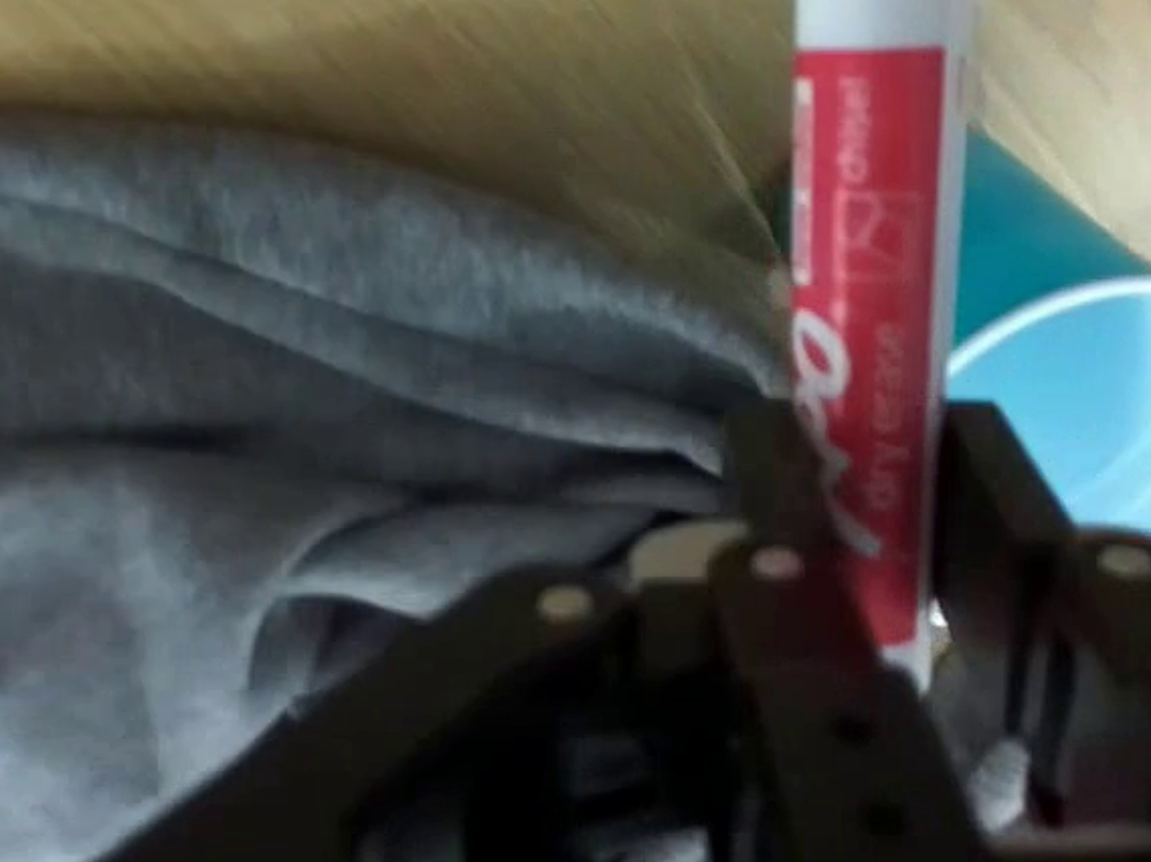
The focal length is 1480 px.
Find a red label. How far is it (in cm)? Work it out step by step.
Location: (870, 94)
Edge pixels: (791, 342), (932, 347)
Span in the image = √((932 - 791)² + (347 - 342)²) = 141 px
Actual span ≈ 1.5 cm
Depth = focal length · actual span / span in the image = 1480 · 1.5 / 141 = 15.7 cm
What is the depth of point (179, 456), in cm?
36.2
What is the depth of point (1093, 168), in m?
0.410
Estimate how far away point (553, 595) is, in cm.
11.9
